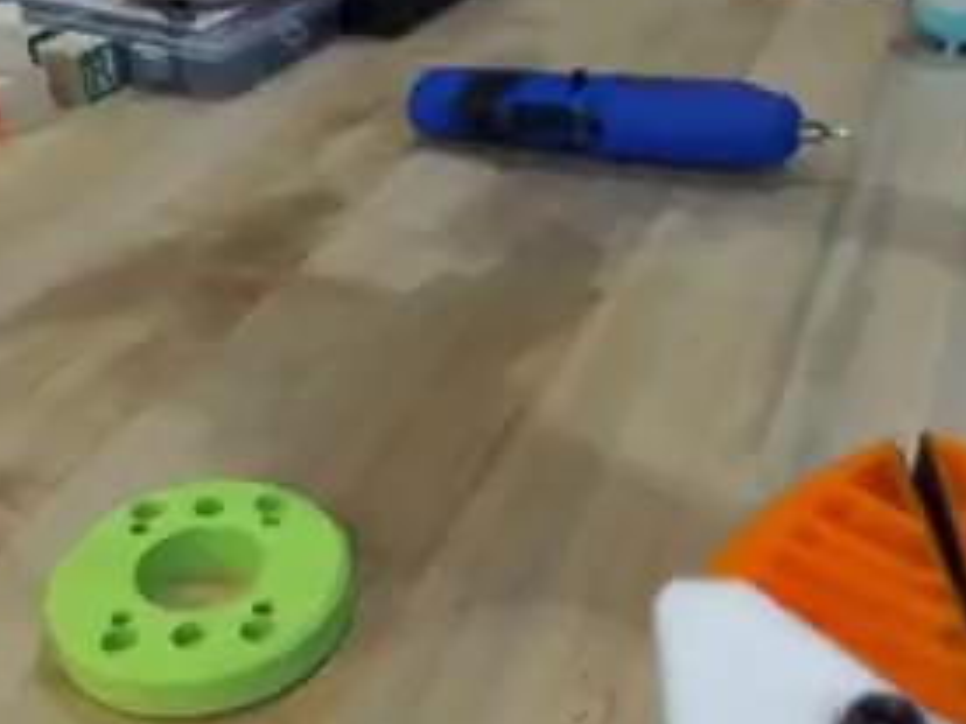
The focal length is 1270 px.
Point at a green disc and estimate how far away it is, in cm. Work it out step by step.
Location: (201, 589)
Edges: (47, 598), (348, 598)
Size in the image = 348 - 47 = 301 px
Actual size ≈ 8.7 cm
Depth = focal length · actual size / size in the image = 1270 · 8.7 / 301 = 36.7 cm
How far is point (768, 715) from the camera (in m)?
0.12
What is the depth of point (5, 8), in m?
0.65
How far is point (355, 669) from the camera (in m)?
0.38
